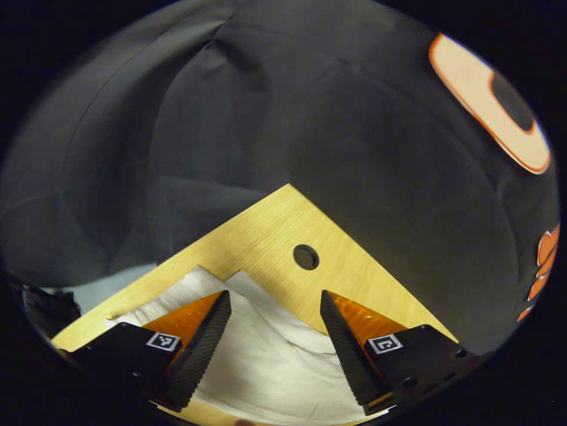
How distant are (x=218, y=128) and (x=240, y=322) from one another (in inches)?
15.89

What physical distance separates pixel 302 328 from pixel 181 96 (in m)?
0.52

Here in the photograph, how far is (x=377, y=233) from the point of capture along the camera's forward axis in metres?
0.40

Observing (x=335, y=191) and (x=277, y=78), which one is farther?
(x=335, y=191)

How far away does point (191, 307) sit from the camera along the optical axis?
0.10m

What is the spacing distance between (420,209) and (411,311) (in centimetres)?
33.7

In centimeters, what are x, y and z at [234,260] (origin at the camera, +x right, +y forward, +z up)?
(-7.8, 28.4, -8.6)

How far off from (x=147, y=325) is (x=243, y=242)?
0.810ft

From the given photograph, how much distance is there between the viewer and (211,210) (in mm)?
478

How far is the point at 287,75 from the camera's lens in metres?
0.26

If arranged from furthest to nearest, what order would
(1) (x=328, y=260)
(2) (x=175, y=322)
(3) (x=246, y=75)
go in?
(1) (x=328, y=260) > (3) (x=246, y=75) > (2) (x=175, y=322)

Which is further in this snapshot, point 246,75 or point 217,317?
point 246,75

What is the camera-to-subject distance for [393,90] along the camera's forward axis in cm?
22.0

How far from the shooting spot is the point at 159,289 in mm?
195

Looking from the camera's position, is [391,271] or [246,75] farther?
[391,271]

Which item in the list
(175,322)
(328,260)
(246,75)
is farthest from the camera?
(328,260)

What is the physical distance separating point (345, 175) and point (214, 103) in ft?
1.05

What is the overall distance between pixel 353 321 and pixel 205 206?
46.4cm

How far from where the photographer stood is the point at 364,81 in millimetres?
239

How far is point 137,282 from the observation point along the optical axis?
0.604 ft

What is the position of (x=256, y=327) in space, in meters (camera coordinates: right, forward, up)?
(-0.035, 0.210, -0.175)

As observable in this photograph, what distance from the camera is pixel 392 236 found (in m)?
0.38

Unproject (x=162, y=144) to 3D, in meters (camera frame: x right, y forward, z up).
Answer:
(-0.274, 0.340, 0.180)
